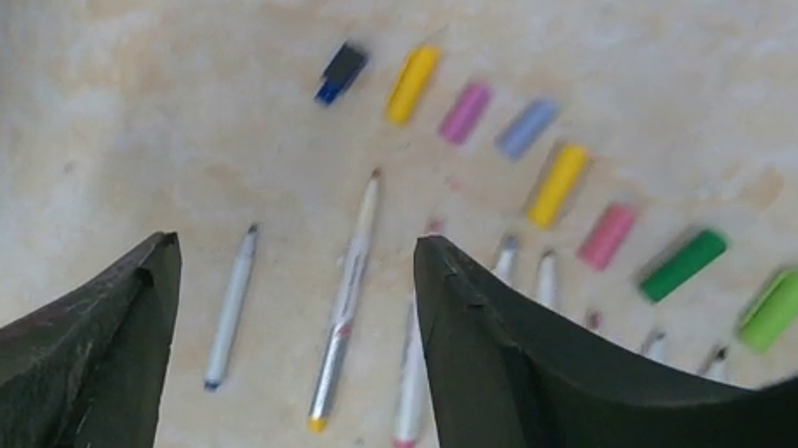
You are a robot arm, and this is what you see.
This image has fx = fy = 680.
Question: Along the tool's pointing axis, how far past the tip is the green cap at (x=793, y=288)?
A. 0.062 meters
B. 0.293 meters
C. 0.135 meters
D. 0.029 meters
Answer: A

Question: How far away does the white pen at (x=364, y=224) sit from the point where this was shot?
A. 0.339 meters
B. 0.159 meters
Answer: A

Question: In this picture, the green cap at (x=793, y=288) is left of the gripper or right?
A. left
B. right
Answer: B

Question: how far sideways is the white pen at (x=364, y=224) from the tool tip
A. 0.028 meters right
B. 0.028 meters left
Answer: A

